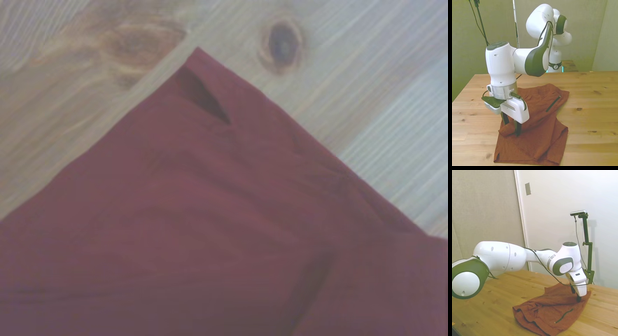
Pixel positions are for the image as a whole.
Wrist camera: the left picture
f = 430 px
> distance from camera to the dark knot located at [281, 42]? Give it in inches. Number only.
7.0
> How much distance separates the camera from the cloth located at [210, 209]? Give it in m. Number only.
0.170
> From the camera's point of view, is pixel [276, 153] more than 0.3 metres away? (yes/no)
no
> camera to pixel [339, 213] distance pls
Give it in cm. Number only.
16.4
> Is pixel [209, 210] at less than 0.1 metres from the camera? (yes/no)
no
